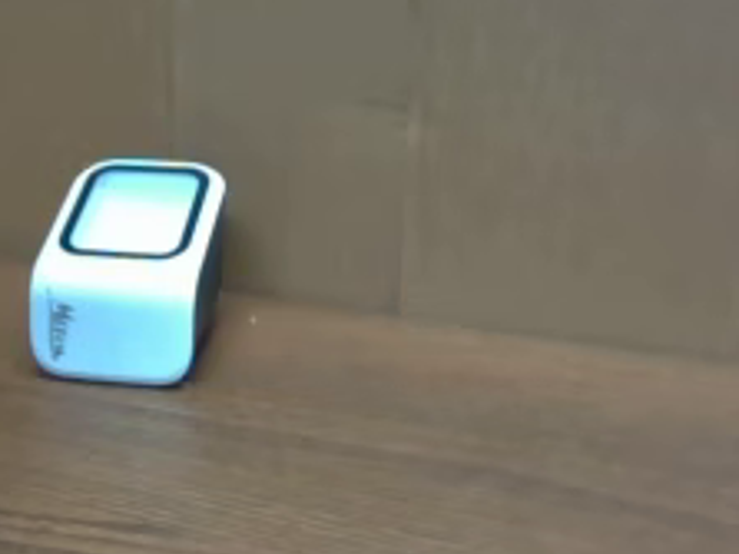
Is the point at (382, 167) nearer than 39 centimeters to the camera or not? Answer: no
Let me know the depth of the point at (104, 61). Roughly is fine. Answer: ~67 centimeters
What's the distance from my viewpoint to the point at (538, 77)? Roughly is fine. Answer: ~60 centimeters
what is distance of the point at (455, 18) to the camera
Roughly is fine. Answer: ~60 centimeters
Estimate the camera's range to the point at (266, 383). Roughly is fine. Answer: ~58 centimeters
